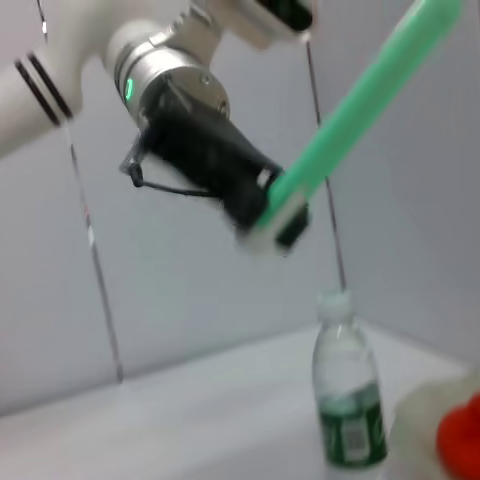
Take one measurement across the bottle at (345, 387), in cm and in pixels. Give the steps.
True size ≈ 5.6 cm
Opposite edges: (315, 392), (377, 383)
Apparent size = √((377 − 315)² + (392 − 383)²) = 63 px
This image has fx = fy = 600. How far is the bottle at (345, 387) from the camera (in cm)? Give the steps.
Distance = focal length × true size / apparent size = 600 × 5.6 / 63 = 53.3 cm
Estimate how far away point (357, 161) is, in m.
0.945
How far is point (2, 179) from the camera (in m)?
0.885
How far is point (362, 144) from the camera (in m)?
0.921
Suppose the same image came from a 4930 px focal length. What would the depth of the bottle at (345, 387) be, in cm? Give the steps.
Distance = focal length × true size / apparent size = 4930 × 5.6 / 63 = 438.2 cm
